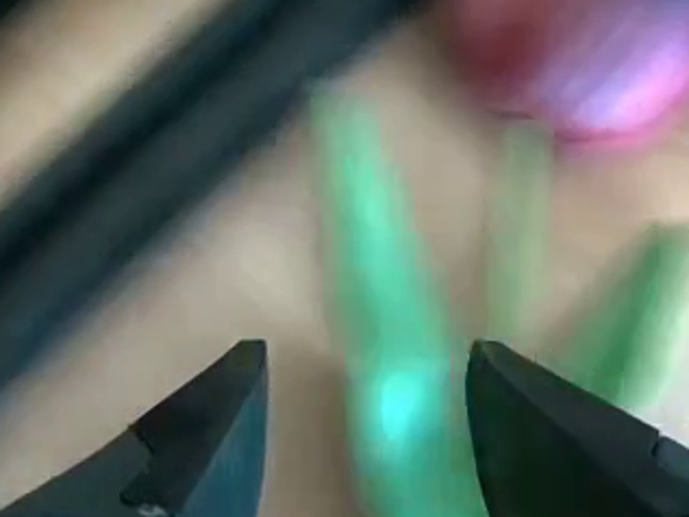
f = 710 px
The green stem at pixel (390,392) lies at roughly fourteen centimetres from the camera.
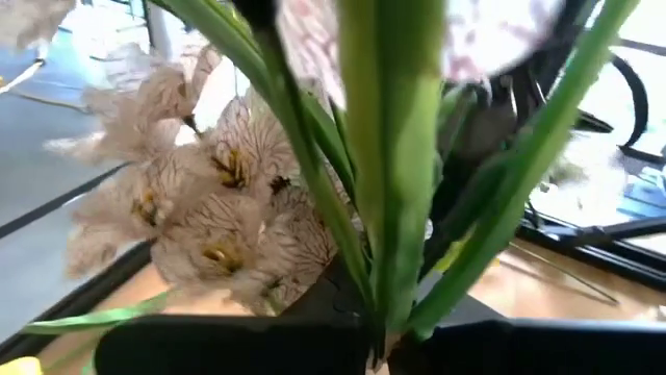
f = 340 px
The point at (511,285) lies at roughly forty-three centimetres from the camera.
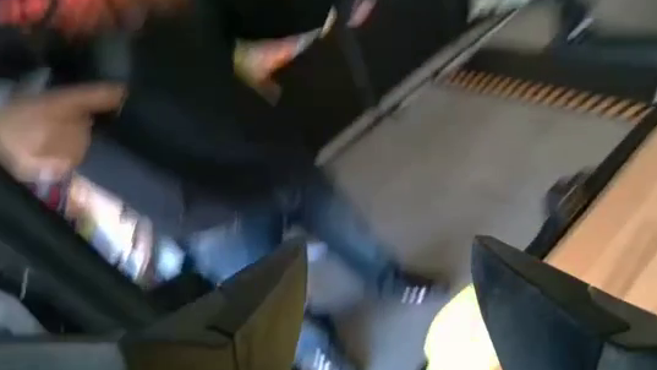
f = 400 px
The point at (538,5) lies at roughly two hundred ninety-eight centimetres from the camera.
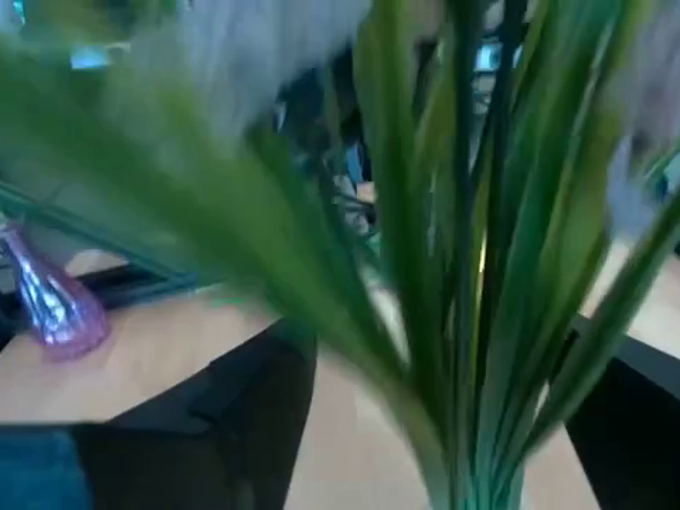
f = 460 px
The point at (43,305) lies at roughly forty-eight centimetres from the camera.
